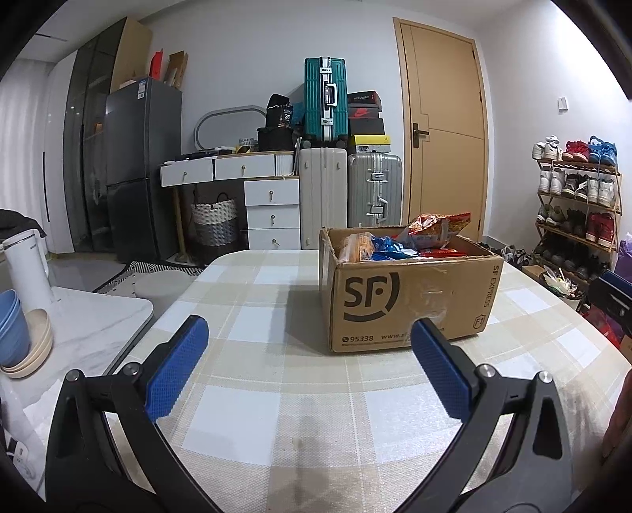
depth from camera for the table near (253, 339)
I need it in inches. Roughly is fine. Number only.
11
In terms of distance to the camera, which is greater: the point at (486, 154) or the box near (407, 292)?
point at (486, 154)
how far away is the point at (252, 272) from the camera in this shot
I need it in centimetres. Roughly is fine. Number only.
46
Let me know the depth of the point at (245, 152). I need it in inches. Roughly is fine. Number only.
58
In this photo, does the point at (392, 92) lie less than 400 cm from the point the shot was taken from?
Yes
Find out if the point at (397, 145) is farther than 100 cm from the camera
Yes
